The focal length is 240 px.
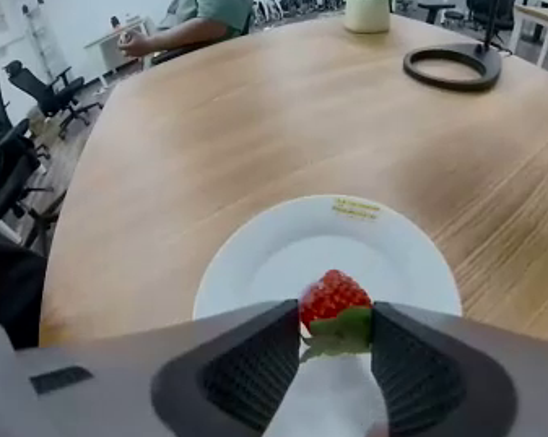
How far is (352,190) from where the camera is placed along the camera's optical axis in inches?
7.15

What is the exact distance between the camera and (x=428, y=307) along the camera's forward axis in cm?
11.3

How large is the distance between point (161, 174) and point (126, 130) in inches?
6.68

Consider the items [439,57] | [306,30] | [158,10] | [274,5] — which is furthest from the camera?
[274,5]

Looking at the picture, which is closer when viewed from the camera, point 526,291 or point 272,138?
point 526,291

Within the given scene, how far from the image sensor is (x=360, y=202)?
0.525 feet

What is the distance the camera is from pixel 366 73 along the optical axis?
0.971 ft

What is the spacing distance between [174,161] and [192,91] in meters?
0.187

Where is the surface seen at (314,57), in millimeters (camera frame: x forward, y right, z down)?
(367, 59, -278)

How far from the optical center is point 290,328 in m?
0.104

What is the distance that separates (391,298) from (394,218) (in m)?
0.052

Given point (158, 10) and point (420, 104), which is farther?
point (158, 10)

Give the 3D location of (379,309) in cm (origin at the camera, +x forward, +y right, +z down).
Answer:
(9.4, 4.2, 3.9)

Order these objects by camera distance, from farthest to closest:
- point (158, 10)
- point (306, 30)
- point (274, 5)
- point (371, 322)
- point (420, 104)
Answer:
point (274, 5) → point (158, 10) → point (306, 30) → point (420, 104) → point (371, 322)

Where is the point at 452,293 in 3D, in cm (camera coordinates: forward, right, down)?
(11.0, 9.5, 4.5)

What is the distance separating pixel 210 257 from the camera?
179mm

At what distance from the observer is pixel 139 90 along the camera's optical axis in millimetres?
463

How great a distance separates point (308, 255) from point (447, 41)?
53.8 centimetres

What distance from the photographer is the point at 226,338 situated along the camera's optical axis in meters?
0.077

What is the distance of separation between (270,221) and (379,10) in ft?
1.751

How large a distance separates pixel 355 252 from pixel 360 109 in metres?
0.180

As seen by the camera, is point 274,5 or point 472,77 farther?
point 274,5

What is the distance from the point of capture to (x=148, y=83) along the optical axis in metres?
0.473
